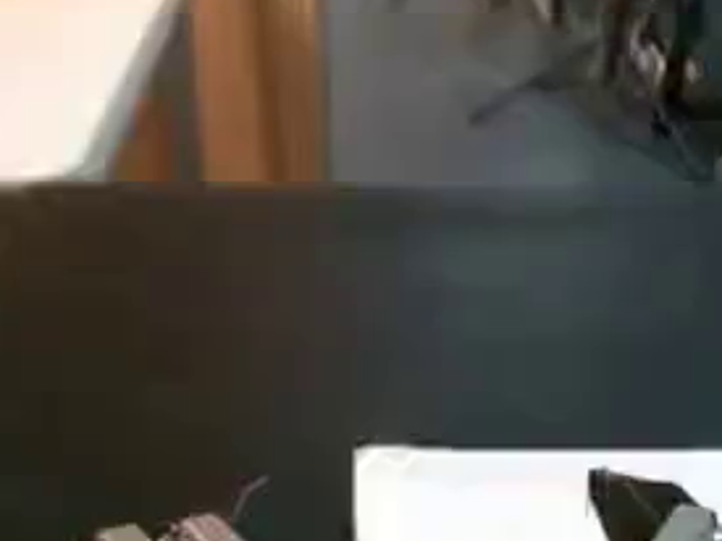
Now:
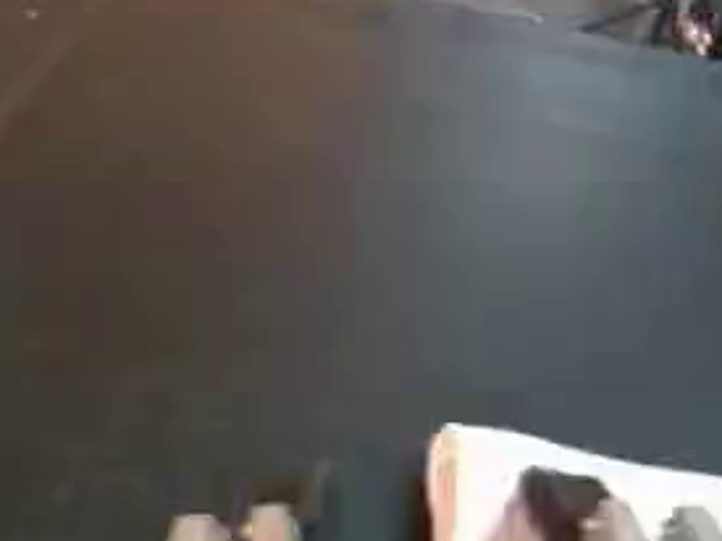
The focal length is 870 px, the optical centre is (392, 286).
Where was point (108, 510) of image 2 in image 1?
out of view
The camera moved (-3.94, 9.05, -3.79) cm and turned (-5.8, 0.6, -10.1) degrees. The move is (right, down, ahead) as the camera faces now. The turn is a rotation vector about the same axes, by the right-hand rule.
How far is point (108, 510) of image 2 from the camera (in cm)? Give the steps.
Same point in image 1: out of view, so can't triangulate
Estimated depth ~ 21.3 cm
